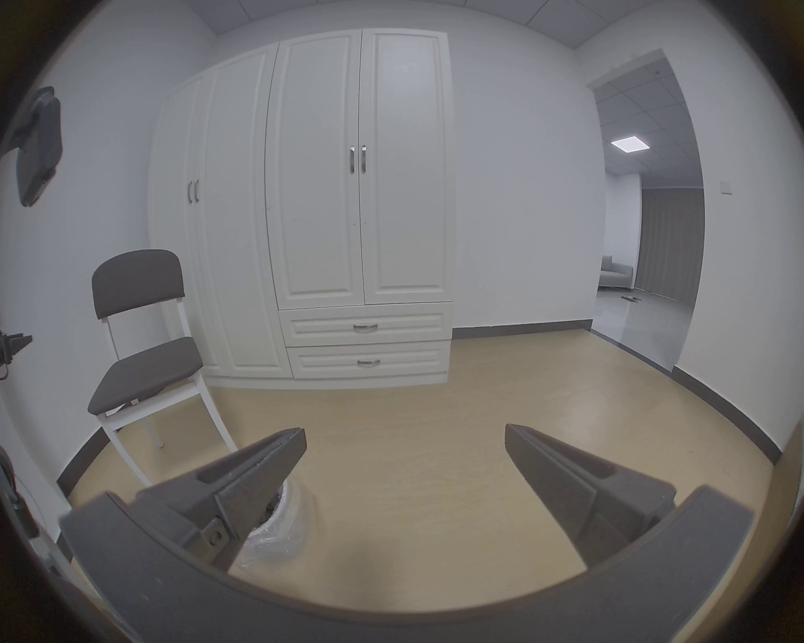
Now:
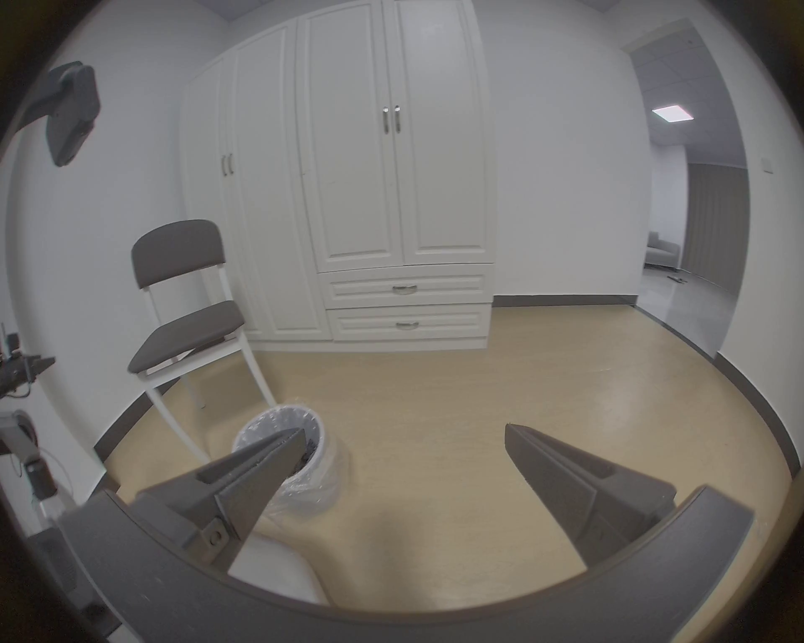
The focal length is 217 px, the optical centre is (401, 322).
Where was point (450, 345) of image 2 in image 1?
[412, 381]
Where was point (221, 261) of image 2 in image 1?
[181, 295]
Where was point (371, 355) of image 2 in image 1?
[333, 393]
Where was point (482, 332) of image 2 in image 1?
[442, 367]
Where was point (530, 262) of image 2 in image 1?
[488, 295]
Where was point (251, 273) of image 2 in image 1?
[210, 306]
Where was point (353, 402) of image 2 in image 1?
[315, 444]
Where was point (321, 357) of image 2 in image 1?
[282, 395]
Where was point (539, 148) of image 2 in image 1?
[498, 187]
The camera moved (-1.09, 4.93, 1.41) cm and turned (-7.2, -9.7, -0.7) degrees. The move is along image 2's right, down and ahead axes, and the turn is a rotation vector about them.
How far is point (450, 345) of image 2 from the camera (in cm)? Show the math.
Match in image 1: (412, 381)
Lens distortion: small
Corrected for the turn = (412, 381) rotated by (7.2, 9.7, 0.7) degrees = (448, 354)
Disparity in y = 354 − 345 = 9 px, too small to triangulate
Depth ≈ 108.1 cm
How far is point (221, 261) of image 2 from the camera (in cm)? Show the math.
Match in image 1: (181, 295)
Lens distortion: too large to triangulate
Depth ≈ 71.2 cm
